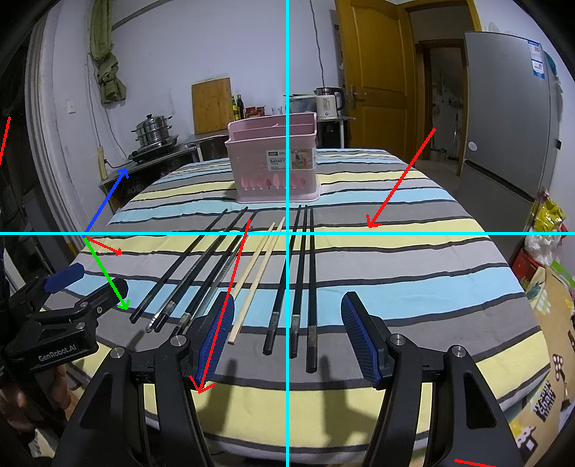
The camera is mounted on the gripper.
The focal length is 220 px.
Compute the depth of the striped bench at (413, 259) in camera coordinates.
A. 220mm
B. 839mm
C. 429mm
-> A. 220mm
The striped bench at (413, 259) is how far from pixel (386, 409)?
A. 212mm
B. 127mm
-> A. 212mm
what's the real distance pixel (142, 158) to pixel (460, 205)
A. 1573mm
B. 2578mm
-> A. 1573mm
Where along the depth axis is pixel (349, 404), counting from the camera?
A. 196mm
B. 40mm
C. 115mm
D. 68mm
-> C. 115mm
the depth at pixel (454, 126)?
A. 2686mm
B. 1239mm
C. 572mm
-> A. 2686mm
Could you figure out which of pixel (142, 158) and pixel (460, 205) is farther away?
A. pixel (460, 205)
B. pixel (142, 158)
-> B. pixel (142, 158)
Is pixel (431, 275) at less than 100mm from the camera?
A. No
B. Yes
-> A. No
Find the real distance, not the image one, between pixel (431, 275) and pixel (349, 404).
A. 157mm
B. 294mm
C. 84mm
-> A. 157mm
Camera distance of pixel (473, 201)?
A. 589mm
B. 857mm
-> B. 857mm
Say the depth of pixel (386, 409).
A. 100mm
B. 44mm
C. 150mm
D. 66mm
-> B. 44mm
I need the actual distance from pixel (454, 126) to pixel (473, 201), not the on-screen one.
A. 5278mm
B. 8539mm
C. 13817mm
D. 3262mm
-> D. 3262mm
